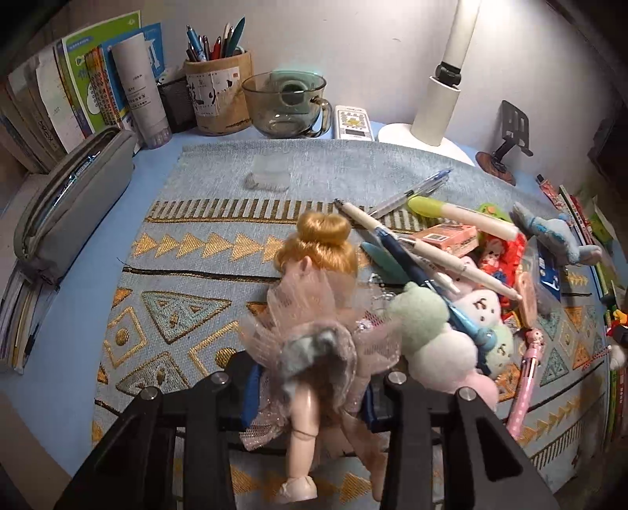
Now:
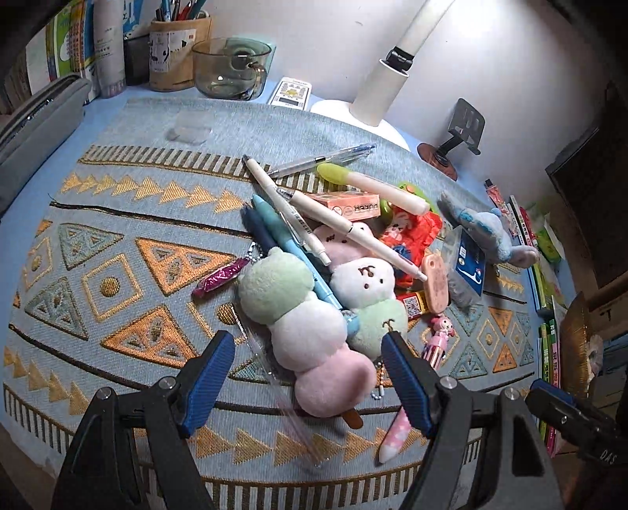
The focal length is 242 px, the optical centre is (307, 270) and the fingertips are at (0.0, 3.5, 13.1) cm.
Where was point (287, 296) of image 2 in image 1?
[427, 330]
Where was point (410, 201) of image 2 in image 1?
[503, 228]
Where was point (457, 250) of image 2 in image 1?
[536, 262]
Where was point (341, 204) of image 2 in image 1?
[451, 243]
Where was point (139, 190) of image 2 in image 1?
[234, 248]
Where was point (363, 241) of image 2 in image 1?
[473, 277]
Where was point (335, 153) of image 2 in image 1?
[421, 185]
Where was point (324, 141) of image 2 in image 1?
[404, 173]
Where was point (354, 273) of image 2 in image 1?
[471, 308]
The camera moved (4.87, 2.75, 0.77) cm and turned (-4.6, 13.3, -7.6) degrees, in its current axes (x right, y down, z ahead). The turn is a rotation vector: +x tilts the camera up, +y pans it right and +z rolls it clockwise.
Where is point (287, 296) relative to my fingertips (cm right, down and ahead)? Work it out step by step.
Match in image 1: (427, 330)
Lens distortion: too large to triangulate
Estimated depth ≈ 14.0 cm
Right of the camera = (x - centre x) · depth / focal length = (287 - 307) · 14.0 / 242 = -1.2 cm
Down from the camera = (y - centre y) · depth / focal length = (296 - 270) · 14.0 / 242 = 1.5 cm
From the fingertips = (right, down, depth) - fingertips = (-1.2, 1.5, 14.0) - (0.0, 3.5, 13.1) = (-1.2, -2.0, 0.9) cm
Between the fingers? maybe
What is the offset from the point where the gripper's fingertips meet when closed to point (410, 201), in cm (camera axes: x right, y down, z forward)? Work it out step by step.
Match in image 1: (503, 228)
Lens distortion: too large to triangulate
Estimated depth ≈ 18.1 cm
Right of the camera ≈ 8.4 cm
Down from the camera ≈ -5.7 cm
From the fingertips = (right, down, depth) - fingertips = (8.4, -5.7, 18.1) - (0.0, 3.5, 13.1) = (8.4, -9.2, 5.0) cm
Between the fingers? no
